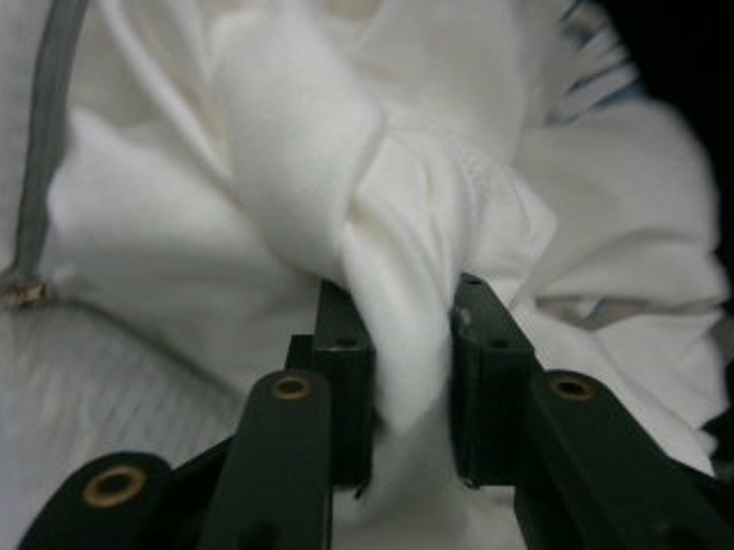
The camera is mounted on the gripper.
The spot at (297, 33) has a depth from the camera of 9.0 centimeters.
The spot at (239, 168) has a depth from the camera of 8.7 centimeters.
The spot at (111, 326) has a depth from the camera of 13.8 centimeters.
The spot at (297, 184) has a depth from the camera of 8.3 centimeters.
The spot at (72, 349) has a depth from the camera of 13.1 centimeters.
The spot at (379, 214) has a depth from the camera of 8.5 centimeters.
